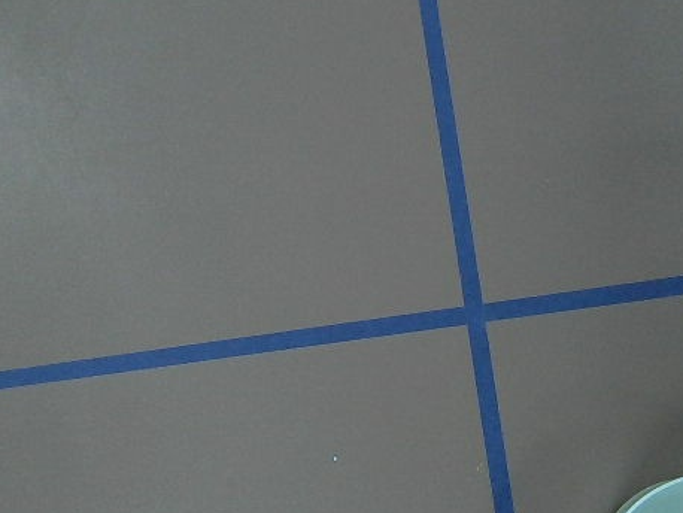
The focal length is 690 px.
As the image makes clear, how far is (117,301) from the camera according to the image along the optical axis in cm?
40.0

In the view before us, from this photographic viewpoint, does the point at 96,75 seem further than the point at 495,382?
Yes

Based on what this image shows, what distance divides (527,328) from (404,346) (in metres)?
0.067

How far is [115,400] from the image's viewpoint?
1.286ft

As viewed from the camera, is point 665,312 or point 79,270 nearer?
point 665,312

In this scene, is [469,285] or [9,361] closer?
[469,285]

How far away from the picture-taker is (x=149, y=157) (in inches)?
16.12

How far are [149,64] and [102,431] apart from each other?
0.214 meters

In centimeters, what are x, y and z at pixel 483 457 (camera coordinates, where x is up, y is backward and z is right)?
(-10.8, -36.4, 7.6)

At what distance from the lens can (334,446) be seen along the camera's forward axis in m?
0.374

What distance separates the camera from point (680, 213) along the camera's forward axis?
36.8cm

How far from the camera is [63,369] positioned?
1.305 ft

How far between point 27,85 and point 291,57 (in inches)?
6.27

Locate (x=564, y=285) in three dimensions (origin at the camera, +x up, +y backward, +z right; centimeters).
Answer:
(-1.6, -37.1, 12.1)

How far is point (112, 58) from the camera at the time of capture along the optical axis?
421 mm

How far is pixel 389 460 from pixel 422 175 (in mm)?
158

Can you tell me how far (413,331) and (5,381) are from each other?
0.772ft

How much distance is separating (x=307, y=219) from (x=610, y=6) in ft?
0.678

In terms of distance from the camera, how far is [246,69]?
410 millimetres

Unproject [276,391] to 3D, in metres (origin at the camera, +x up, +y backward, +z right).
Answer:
(-0.075, -0.382, -0.036)

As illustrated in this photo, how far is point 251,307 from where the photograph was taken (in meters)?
0.390
